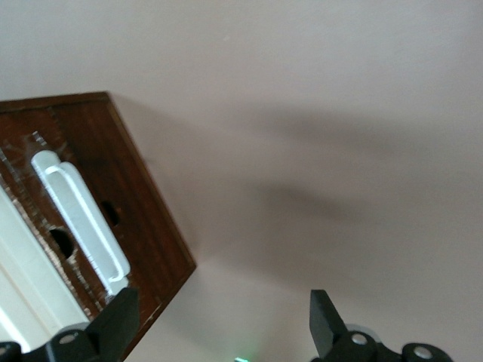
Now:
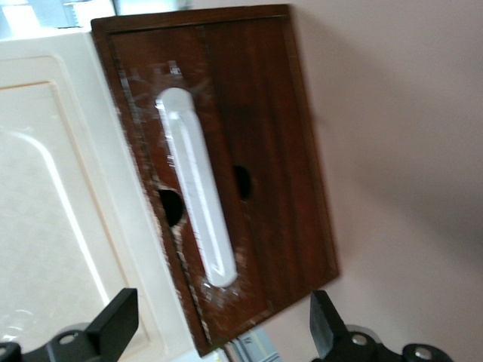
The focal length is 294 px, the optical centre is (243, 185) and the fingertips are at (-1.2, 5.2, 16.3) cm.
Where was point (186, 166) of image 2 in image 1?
[71, 205]
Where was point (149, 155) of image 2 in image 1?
[34, 204]
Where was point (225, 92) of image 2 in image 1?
[80, 150]
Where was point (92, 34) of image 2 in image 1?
out of view
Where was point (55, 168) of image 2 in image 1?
out of view
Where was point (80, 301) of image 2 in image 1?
out of view
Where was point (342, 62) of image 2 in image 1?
[154, 122]
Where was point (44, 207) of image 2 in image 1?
out of view
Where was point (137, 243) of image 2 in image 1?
[40, 280]
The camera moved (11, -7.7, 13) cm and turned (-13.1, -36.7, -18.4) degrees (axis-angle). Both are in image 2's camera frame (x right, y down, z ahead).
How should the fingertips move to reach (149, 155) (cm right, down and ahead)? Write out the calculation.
Match in image 1: (34, 204)
Lens distortion: small
Without the rotation = (34, 204) rotated by (13.1, 36.7, 18.4) degrees = (259, 109)
Disparity in x = 259 − 149 = 110 px
Pixels from centre = 259 − 243 = 16 px
Depth = (focal length × move right − pixels from centre × move ahead) ÷ disparity = (294 × 11 − 16 × 13) ÷ 110 = (3234 − 208) ÷ 110 = 3026 ÷ 110 = 27.5 cm
Right of the camera = (x − centre x) × depth ÷ focal length = (149 − 243) × 27.5 ÷ 294 = -8.8 cm
Down from the camera = (y − centre y) × depth ÷ focal length = (155 − 185) × 27.5 ÷ 294 = -2.8 cm
Offset = (right, down, depth) − fingertips = (-8.8, -2.8, 27.5) − (-1.2, 5.2, 16.3) = (-7.6, -8.0, 11.2) cm
Is that point where the fingertips would close? no
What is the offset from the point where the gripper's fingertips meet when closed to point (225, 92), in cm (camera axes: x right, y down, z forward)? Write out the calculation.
Match in image 1: (80, 150)
Lens distortion: small
Without the rotation = (80, 150) rotated by (13.1, 36.7, 18.4) degrees = (306, 67)
Disparity in x = 306 − 225 = 81 px
Pixels from centre = 306 − 243 = 63 px
Depth = (focal length × move right − pixels from centre × move ahead) ÷ disparity = (294 × 11 − 63 × 13) ÷ 81 = (3234 − 819) ÷ 81 = 2415 ÷ 81 = 29.8 cm
Right of the camera = (x − centre x) × depth ÷ focal length = (225 − 243) × 29.8 ÷ 294 = -1.8 cm
Down from the camera = (y − centre y) × depth ÷ focal length = (92 − 185) × 29.8 ÷ 294 = -9.4 cm
Offset = (right, down, depth) − fingertips = (-1.8, -9.4, 29.8) − (-1.2, 5.2, 16.3) = (-0.6, -14.6, 13.5) cm
Is that point where the fingertips would close? no
